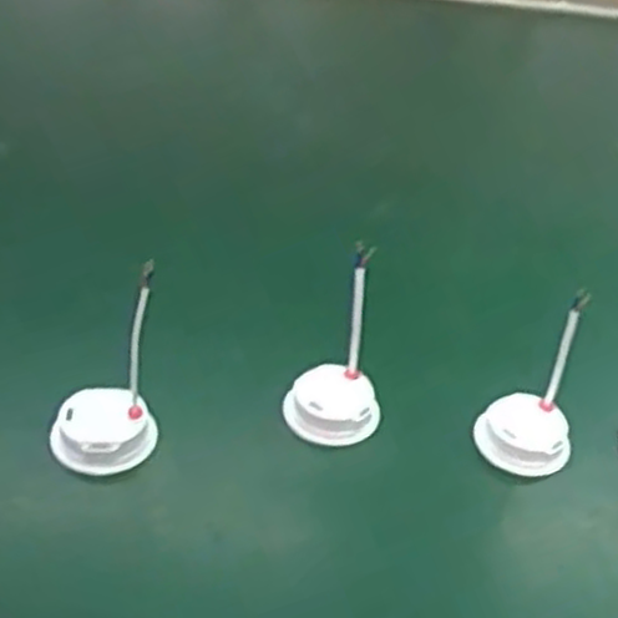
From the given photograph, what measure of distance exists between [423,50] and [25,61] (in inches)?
25.74

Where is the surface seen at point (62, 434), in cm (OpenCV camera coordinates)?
(-17.3, 8.9, 64.6)

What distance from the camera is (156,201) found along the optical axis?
1695 millimetres

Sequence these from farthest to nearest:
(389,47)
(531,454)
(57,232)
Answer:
(57,232) > (389,47) > (531,454)

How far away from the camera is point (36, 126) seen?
1.587 meters

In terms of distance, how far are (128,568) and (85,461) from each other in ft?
3.146

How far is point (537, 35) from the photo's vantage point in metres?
1.482

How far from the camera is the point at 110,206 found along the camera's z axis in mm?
1668

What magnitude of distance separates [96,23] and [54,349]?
621mm

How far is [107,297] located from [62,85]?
1.313 feet

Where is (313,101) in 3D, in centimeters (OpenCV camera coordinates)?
(0.9, -34.9, 156.0)

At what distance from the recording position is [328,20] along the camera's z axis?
1.530 metres

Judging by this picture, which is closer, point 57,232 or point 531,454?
point 531,454

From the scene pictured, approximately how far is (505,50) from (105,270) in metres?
0.820

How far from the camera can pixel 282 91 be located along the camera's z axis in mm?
1560

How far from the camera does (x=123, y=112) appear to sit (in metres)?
1.600

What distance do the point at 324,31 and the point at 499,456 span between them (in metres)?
1.031

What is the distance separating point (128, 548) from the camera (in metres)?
1.520

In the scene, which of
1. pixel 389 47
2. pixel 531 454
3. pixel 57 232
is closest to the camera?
pixel 531 454

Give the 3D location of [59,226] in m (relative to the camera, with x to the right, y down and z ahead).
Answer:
(-0.457, -0.150, 1.700)

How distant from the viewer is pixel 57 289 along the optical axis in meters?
1.764

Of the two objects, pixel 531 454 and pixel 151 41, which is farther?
pixel 151 41
